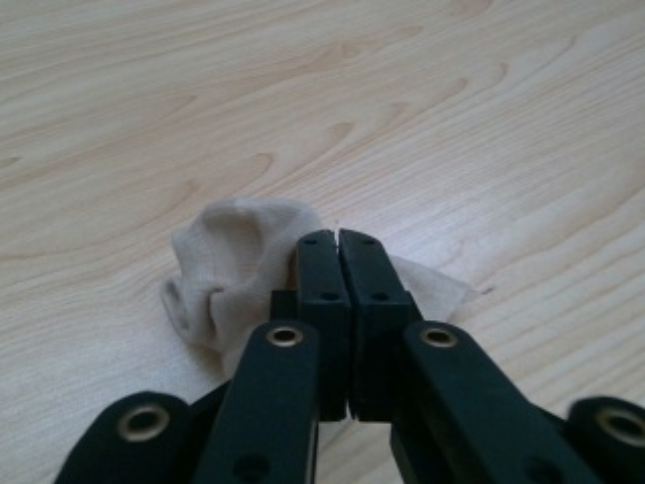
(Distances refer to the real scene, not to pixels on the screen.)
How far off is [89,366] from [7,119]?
0.16 m

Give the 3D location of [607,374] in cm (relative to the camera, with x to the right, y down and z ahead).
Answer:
(11.1, 5.2, 17.8)

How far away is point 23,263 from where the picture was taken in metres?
0.18

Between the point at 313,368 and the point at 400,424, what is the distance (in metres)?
0.02

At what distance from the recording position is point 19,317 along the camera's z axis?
0.17m

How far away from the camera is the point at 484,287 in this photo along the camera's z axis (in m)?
0.20

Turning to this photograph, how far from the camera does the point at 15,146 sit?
219 mm

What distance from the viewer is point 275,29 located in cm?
29.1

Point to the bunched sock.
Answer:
[238, 267]

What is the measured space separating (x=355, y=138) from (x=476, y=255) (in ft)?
0.29

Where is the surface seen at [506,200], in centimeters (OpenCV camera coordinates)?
(9.1, -2.0, 22.3)

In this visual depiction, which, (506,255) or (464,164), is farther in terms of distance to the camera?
(464,164)

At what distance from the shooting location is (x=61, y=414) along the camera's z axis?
152 millimetres

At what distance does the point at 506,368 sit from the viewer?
0.576 feet

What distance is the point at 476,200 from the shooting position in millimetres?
222

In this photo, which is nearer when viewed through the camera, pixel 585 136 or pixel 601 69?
pixel 585 136

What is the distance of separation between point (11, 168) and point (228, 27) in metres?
0.16

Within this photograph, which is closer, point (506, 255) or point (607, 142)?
point (506, 255)
